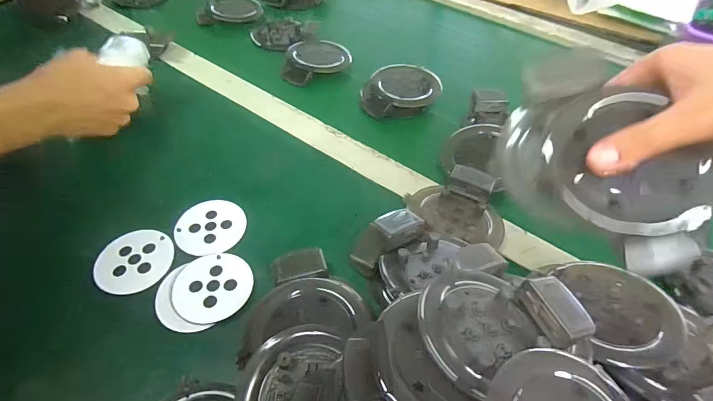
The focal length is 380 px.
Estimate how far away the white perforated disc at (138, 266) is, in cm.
32.4
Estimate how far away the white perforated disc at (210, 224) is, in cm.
35.1
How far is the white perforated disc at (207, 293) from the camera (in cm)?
31.1
